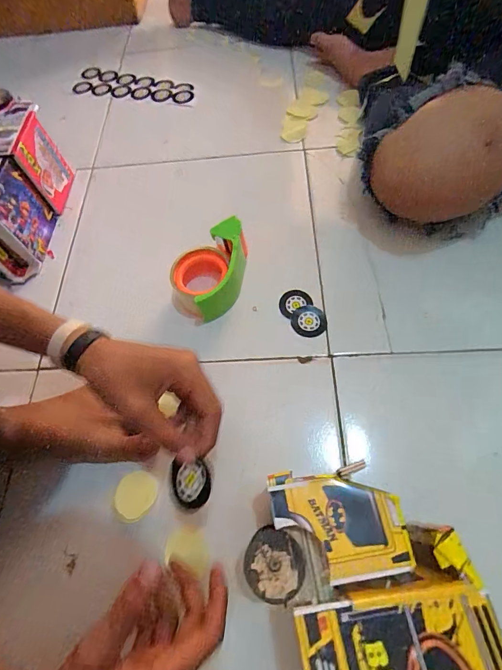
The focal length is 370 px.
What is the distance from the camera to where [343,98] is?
0.688 meters

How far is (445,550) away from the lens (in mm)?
290

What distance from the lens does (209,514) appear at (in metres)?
0.423

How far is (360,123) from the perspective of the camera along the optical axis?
26.02 inches

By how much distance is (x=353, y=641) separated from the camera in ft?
0.856

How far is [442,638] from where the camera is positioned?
259mm

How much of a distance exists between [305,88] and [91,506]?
88.2 centimetres

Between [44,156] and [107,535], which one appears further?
[44,156]

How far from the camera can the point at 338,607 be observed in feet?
0.879

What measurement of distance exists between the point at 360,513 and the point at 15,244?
0.567 meters

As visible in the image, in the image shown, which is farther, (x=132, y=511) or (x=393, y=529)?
(x=132, y=511)

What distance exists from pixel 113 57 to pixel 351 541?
1.142 m

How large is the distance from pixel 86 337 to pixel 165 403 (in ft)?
0.326

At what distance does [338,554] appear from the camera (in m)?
0.297

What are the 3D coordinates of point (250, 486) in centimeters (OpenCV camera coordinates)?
(-0.1, 17.1, 43.0)

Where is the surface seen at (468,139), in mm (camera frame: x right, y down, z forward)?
(267, -240, 439)

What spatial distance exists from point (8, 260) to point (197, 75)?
0.677 meters

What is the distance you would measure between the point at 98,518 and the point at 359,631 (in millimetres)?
290

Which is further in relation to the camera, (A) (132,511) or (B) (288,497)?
(A) (132,511)

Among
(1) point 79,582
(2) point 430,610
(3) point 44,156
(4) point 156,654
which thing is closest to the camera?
(2) point 430,610

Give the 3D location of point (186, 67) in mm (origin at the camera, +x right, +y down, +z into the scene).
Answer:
(-160, -658, 857)

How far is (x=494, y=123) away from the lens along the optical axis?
42.1 cm

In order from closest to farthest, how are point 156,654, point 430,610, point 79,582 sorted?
1. point 430,610
2. point 156,654
3. point 79,582
